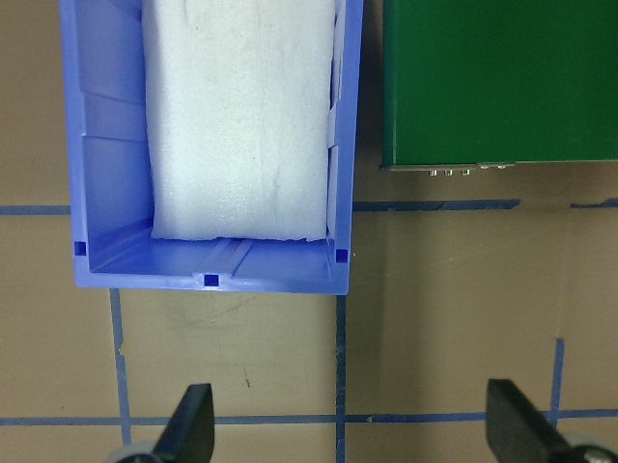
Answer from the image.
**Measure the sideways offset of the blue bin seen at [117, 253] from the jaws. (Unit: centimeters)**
left 17.3

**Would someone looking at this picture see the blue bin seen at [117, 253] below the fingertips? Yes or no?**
No

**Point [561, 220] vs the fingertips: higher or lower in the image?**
Higher

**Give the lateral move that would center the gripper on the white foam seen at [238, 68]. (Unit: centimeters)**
left 8.0

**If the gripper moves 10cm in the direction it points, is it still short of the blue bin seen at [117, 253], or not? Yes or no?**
Yes

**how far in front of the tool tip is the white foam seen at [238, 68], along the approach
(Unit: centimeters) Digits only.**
26.5

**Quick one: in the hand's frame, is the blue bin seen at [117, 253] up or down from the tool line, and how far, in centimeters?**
up 1.8

